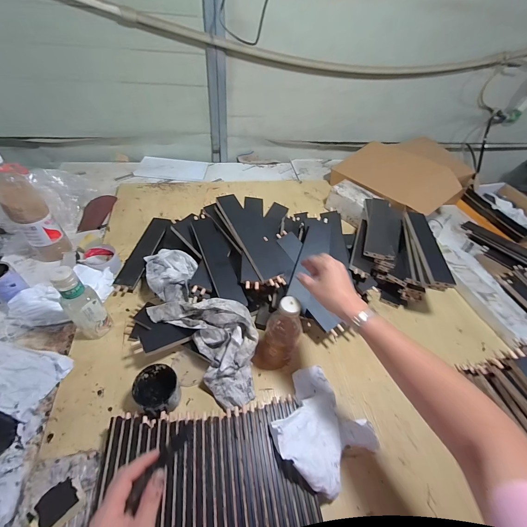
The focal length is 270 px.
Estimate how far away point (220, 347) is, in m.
0.532
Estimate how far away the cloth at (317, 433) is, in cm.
51.5
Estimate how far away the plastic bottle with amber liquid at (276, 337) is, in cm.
56.1
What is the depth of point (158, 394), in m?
0.493
